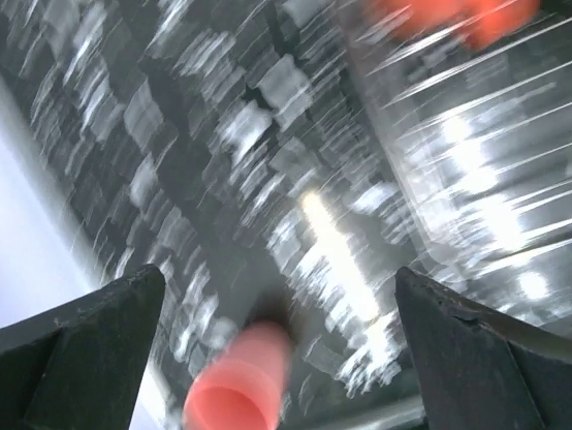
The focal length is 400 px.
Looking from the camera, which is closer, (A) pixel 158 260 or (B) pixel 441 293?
(B) pixel 441 293

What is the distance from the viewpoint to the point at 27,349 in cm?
6.8

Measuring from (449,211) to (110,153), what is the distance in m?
0.35

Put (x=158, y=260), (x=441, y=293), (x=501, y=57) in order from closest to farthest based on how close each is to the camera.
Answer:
(x=441, y=293), (x=501, y=57), (x=158, y=260)

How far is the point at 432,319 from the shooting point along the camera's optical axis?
114mm

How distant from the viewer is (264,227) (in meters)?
0.41

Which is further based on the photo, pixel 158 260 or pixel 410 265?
pixel 158 260

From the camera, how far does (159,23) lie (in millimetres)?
392

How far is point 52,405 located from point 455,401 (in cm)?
9.0

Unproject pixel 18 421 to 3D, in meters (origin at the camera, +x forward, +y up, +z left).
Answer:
(0.066, -0.034, 0.045)

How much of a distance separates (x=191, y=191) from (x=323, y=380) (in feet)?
0.80

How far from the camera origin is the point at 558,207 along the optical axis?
35.0 cm

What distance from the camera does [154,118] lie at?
41.1 cm

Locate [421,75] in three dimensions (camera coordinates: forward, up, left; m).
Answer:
(0.353, 0.122, -0.119)

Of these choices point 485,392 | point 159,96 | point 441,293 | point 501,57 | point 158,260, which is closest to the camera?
point 485,392

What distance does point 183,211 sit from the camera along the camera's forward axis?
423 millimetres

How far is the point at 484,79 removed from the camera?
344mm

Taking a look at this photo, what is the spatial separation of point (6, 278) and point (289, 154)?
1.132ft

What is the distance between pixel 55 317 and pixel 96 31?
406 mm

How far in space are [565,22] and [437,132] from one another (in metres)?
0.13

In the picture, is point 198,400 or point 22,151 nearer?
point 198,400

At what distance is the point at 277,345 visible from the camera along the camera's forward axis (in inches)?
16.25

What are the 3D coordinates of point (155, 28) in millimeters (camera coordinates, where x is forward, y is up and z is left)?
(394, 183, 128)
